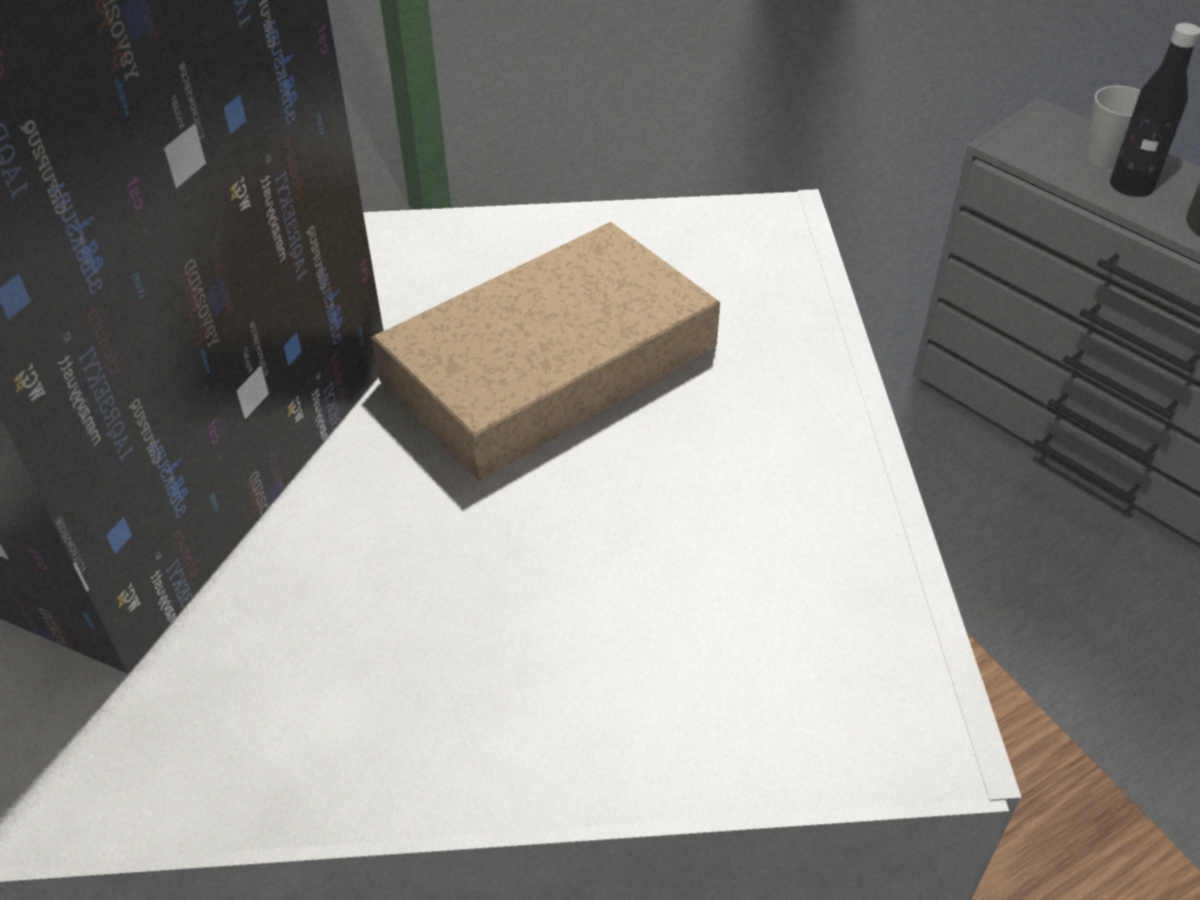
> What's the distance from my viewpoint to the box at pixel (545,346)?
I'd estimate 443 mm.
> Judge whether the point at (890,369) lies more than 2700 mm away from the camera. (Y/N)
N
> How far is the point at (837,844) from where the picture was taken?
That's 351 mm.
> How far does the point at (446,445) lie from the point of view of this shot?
Looks like 438 mm.
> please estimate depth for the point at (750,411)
Its depth is about 453 mm.
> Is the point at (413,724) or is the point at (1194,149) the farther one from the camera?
The point at (1194,149) is the more distant one.
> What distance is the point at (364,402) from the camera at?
Depth: 457 mm.
